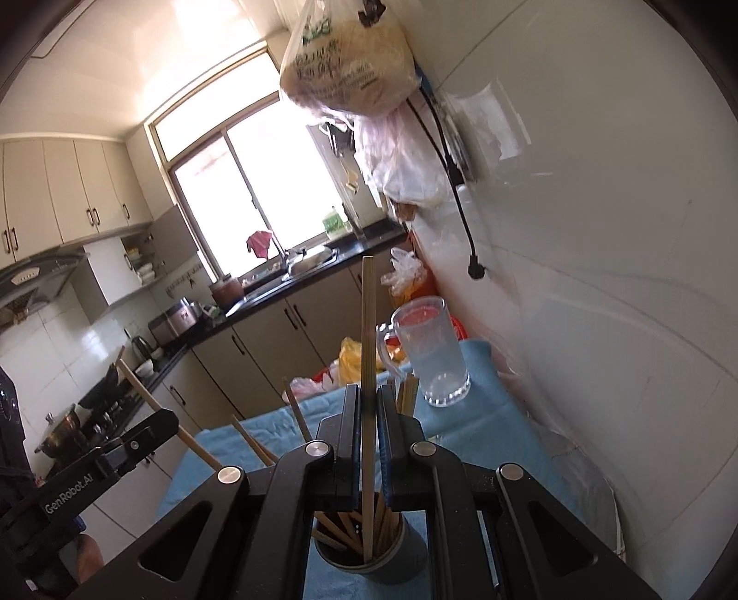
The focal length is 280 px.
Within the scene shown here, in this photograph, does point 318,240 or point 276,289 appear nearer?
point 276,289

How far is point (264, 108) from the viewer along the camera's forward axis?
1.54 metres

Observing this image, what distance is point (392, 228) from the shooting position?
1.52 m

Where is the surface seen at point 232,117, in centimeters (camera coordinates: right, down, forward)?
(-97.4, -149.7, 153.3)

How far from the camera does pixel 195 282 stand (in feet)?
6.22

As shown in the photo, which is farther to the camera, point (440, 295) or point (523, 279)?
point (440, 295)

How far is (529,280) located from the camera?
39.3 cm

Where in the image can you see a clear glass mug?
(431, 356)

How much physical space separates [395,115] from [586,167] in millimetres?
421

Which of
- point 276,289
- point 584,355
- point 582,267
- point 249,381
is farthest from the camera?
point 249,381

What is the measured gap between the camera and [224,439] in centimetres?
55.7

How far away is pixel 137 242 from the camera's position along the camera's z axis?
1.66 metres

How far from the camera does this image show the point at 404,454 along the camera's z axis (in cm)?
7.5

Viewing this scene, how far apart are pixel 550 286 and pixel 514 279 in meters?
0.12

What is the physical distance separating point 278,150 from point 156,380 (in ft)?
5.43

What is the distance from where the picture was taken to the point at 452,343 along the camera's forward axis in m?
0.38

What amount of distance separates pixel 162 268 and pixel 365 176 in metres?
2.04

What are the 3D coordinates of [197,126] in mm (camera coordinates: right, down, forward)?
(-1286, -1493, 1528)
